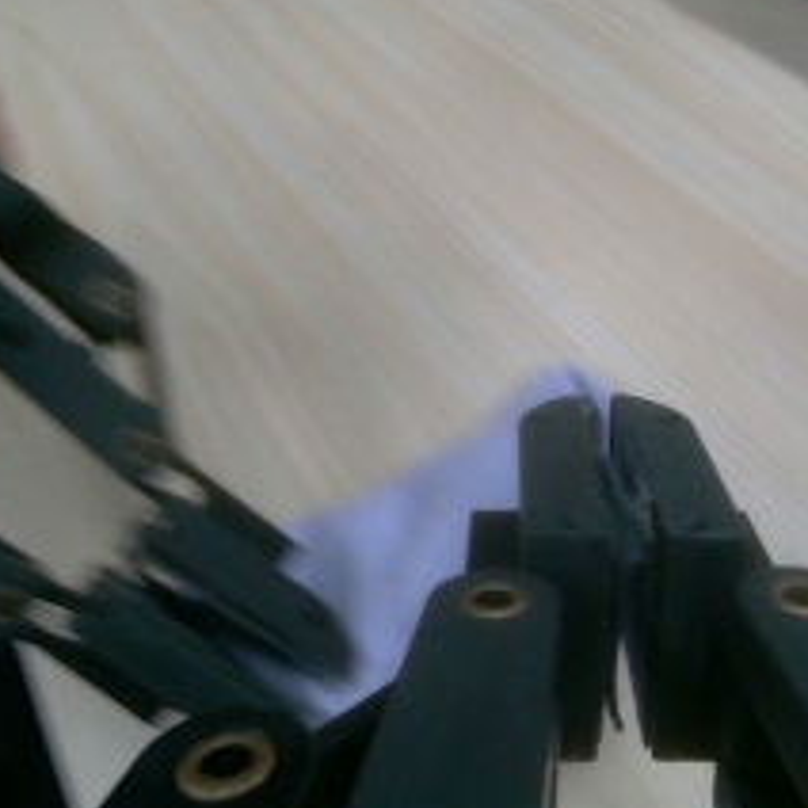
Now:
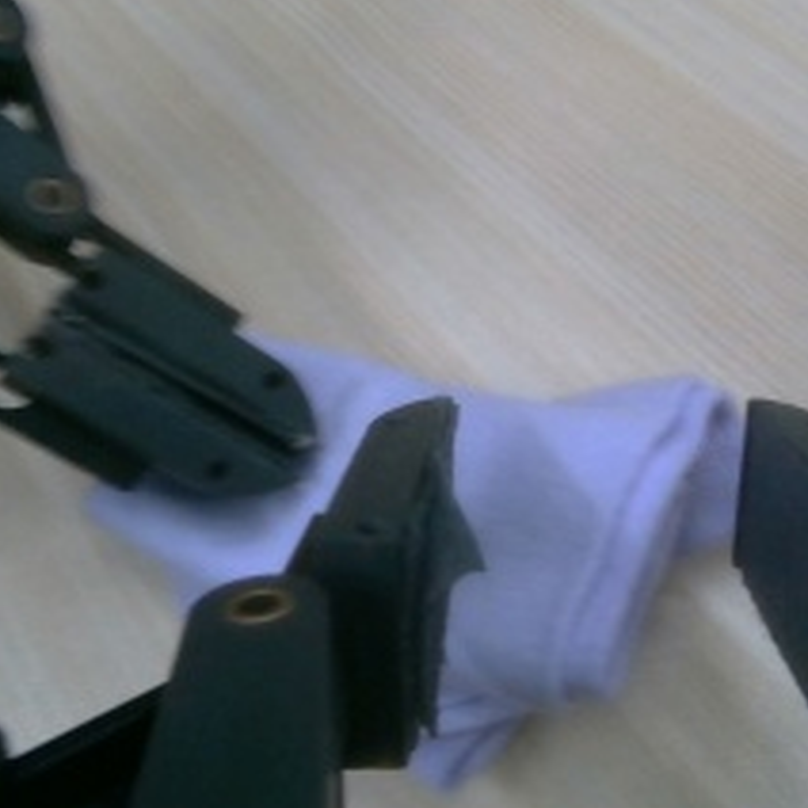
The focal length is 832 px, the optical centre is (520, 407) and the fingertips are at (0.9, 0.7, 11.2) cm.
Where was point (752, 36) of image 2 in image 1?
[779, 180]
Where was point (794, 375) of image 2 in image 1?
[800, 477]
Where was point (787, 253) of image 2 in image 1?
[799, 368]
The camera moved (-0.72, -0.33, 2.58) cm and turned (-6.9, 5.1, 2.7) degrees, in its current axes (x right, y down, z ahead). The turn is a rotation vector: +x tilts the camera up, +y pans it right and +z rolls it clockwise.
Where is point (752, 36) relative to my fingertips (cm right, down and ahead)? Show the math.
Same point in image 1: (779, 180)
Lens distortion: small
With the camera's turn undone = (779, 180) rotated by (6.9, -5.1, -2.7) degrees = (695, 64)
Shift in x = 695 - 752 = -57 px
Pixels from centre = 695 - 520 = 175 px
Depth = (focal length * move right - pixels from centre * move ahead) / shift = (832 * (-0.72) - 175 * 2.58) / (-57) = (-599.04 - 451.5) / (-57) = -1050.54 / (-57) = 18.4 cm
Right of the camera = (x - centre x) * depth / focal length = (752 - 520) * 18.4 / 832 = 5.1 cm
Down from the camera = (y - centre y) * depth / focal length = (36 - 407) * 18.4 / 832 = -8.2 cm
From the fingertips = (right, down, depth) - fingertips = (5.1, -8.2, 18.4) - (0.9, 0.7, 11.2) = (4.2, -8.9, 7.2) cm
Between the fingers? no
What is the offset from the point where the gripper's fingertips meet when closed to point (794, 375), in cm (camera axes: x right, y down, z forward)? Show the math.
Same point in image 1: (800, 477)
Lens distortion: small
With the camera's turn undone = (800, 477) rotated by (6.9, -5.1, -2.7) degrees = (720, 365)
Shift in x = 720 - 794 = -74 px
Pixels from centre = 720 - 520 = 200 px
Depth = (focal length * move right - pixels from centre * move ahead) / shift = (832 * (-0.72) - 200 * 2.58) / (-74) = (-599.04 - 516) / (-74) = -1115.04 / (-74) = 15.1 cm
Right of the camera = (x - centre x) * depth / focal length = (794 - 520) * 15.1 / 832 = 5.0 cm
Down from the camera = (y - centre y) * depth / focal length = (375 - 407) * 15.1 / 832 = -0.6 cm
From the fingertips = (right, down, depth) - fingertips = (5.0, -0.6, 15.1) - (0.9, 0.7, 11.2) = (4.1, -1.3, 3.9) cm
Between the fingers? no
